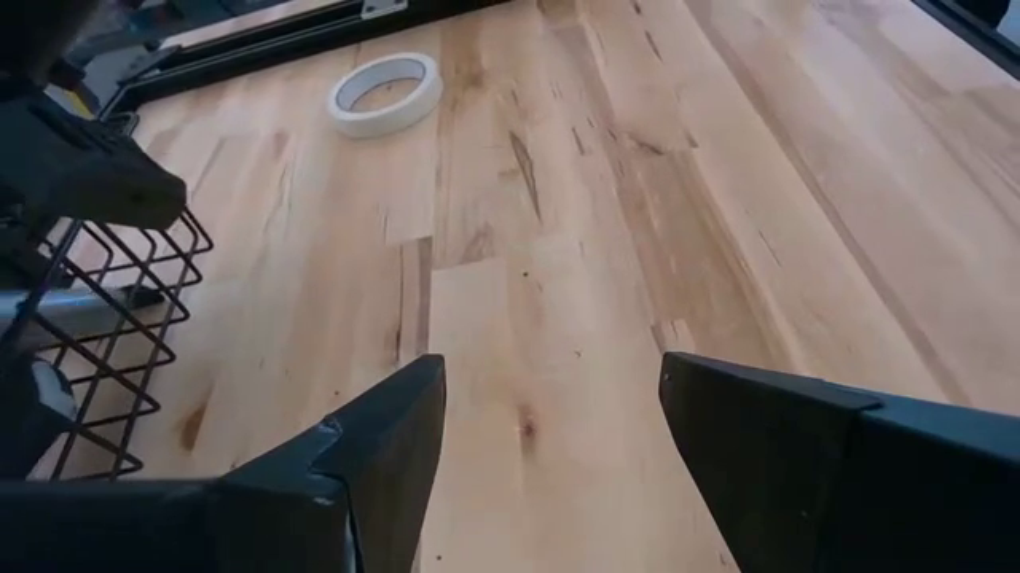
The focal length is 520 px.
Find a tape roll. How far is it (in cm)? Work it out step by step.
Position in the image: (402, 66)
Opposite edges: (329, 114), (440, 77)
Size in pixels = √((440 − 329)² + (114 − 77)²) = 117 px
Actual size ≈ 9.8 cm
Depth = focal length × actual size / size in pixels = 520 × 9.8 / 117 = 43.6 cm
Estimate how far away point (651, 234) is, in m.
0.30
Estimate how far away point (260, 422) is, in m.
0.28
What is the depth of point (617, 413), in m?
0.24
